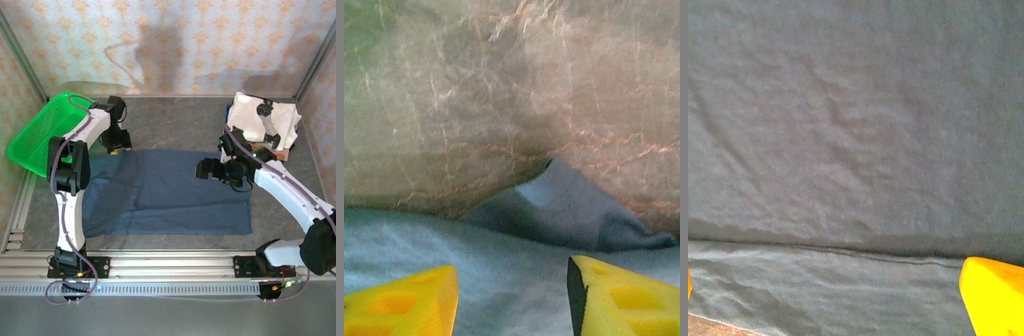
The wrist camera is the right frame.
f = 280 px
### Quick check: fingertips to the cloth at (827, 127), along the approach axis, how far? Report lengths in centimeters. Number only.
14.5

